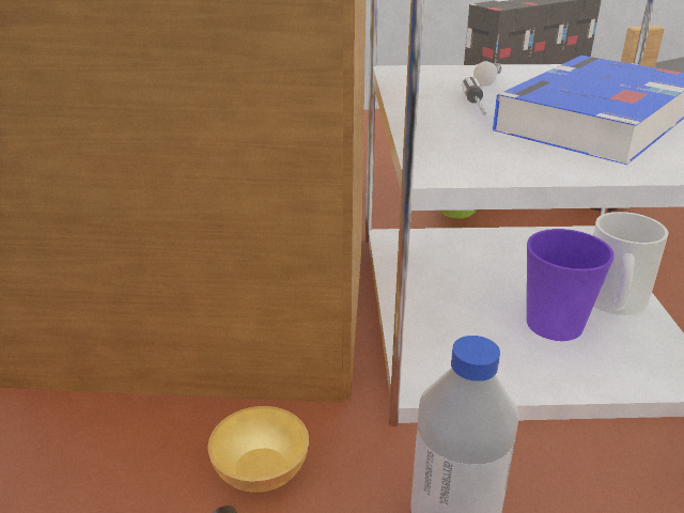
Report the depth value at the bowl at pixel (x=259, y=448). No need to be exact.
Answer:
~57 cm
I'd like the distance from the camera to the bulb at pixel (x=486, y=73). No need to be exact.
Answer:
~68 cm
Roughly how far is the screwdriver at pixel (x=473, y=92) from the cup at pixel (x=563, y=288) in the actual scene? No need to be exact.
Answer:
~20 cm
